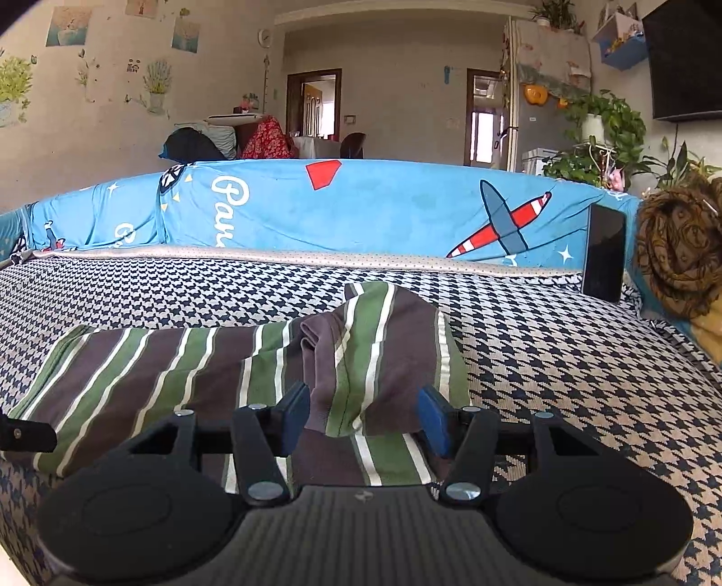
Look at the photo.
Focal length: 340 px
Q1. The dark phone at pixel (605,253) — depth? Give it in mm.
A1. 445

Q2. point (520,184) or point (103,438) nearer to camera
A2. point (103,438)

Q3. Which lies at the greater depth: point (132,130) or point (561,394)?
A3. point (132,130)

